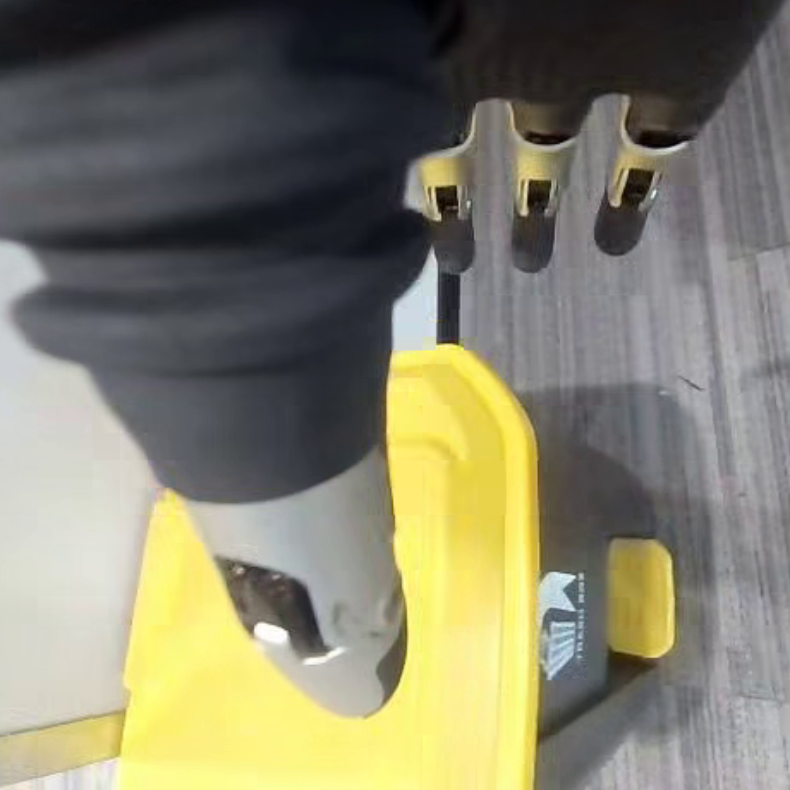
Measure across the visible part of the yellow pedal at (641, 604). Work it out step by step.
True size: about 12.2 cm
Edge pixels: (641, 540), (641, 656)
Size in the image = 656 - 540 = 116 px
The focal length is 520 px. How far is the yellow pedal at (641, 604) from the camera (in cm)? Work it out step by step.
Depth = focal length * true size / size in the image = 520 * 12.2 / 116 = 54.7 cm
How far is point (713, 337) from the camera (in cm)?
63.9
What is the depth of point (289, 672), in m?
0.070
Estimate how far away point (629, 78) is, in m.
0.064
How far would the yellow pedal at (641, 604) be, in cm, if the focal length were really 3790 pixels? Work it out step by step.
Depth = focal length * true size / size in the image = 3790 * 12.2 / 116 = 398.6 cm
